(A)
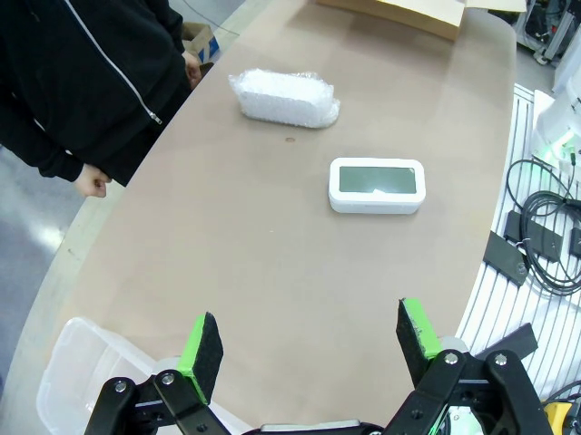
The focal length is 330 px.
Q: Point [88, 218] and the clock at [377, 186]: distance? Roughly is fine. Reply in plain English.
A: Roughly 1.64 meters in a straight line.
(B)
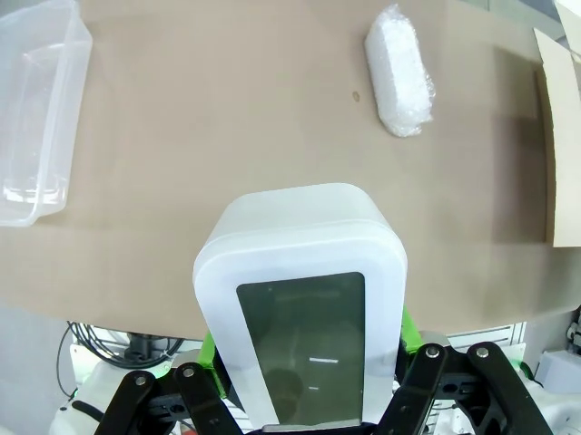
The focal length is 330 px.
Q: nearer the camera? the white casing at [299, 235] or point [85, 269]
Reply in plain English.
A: The white casing at [299, 235] is in front.
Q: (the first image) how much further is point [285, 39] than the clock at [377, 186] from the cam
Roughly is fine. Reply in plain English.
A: That's about 0.18 meters.
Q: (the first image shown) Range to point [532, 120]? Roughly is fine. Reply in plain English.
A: Close to 0.65 meters.
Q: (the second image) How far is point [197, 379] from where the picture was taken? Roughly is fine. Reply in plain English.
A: Close to 0.10 meters.
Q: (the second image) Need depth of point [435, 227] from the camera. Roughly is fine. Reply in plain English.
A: Around 0.46 meters.
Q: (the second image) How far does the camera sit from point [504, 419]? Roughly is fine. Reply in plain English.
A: Looks like 0.07 meters.
